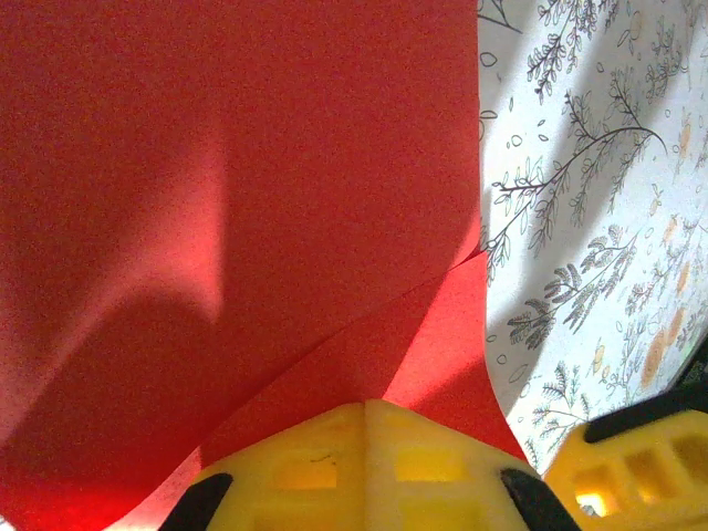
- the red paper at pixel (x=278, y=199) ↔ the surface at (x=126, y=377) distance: 3.6 centimeters.
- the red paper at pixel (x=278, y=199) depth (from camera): 7.3 centimeters.
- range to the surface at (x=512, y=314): 13.1 centimeters.
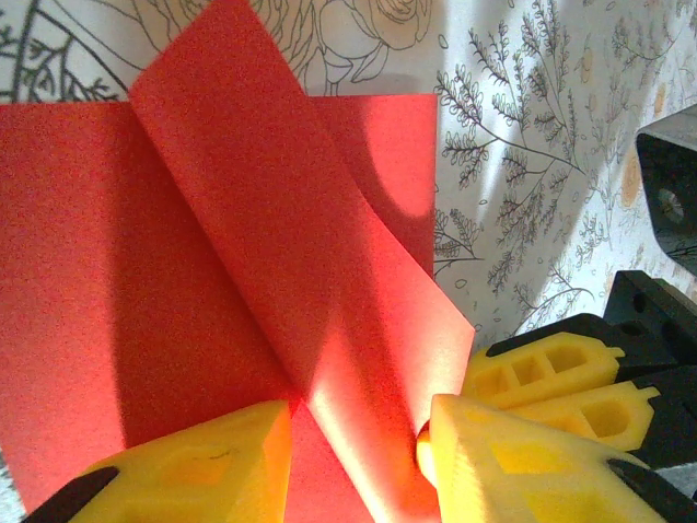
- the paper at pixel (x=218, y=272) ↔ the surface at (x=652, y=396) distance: 11.0 centimeters.
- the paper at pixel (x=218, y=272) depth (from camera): 7.7 centimeters.
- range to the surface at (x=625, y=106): 21.8 centimeters.
